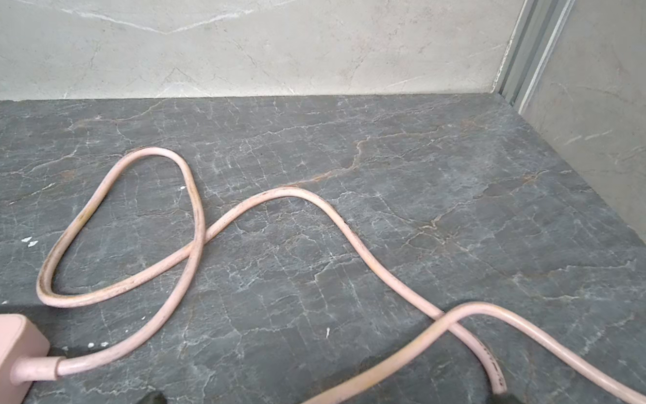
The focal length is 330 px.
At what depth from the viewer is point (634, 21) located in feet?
1.038

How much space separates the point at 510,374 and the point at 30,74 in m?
0.545

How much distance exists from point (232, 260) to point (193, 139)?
0.157 m

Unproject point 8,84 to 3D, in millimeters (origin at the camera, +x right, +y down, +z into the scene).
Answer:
(-366, -126, 402)

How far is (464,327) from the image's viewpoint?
7.66 inches

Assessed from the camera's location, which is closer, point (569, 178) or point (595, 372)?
point (595, 372)

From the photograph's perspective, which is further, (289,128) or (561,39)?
(561,39)

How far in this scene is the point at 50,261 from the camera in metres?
0.221

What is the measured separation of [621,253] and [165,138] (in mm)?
408

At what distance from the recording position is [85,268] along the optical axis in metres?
0.224

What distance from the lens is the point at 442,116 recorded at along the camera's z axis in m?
0.383

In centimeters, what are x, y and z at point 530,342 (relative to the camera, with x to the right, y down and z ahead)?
(12.5, 7.9, 18.8)

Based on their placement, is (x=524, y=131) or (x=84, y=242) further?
(x=524, y=131)

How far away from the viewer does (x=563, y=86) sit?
39.2 cm

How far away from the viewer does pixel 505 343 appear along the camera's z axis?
0.188 metres

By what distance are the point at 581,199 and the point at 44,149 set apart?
49.5cm

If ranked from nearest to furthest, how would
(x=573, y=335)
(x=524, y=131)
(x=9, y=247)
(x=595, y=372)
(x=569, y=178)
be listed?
(x=595, y=372), (x=573, y=335), (x=9, y=247), (x=569, y=178), (x=524, y=131)

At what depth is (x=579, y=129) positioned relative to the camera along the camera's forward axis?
14.53 inches

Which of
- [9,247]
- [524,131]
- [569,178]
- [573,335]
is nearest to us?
[573,335]

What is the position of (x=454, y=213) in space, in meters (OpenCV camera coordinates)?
(0.110, 0.010, 0.268)

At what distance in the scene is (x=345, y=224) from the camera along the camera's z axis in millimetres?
249

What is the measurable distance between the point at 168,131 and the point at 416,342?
302 mm

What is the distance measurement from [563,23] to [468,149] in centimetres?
20.3
